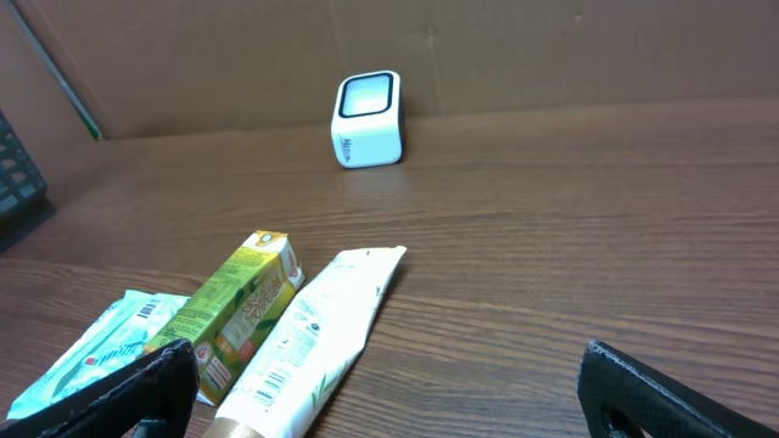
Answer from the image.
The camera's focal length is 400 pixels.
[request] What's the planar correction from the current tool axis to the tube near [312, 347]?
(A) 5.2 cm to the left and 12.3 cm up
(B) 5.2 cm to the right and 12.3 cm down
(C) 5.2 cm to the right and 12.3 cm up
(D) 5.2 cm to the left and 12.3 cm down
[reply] D
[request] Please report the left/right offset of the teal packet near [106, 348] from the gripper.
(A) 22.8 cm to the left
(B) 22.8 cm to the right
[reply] A
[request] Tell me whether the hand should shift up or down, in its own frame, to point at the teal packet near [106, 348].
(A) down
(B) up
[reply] A
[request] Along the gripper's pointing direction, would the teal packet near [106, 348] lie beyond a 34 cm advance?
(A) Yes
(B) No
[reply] B
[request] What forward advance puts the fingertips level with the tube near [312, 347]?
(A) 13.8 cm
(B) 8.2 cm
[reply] A
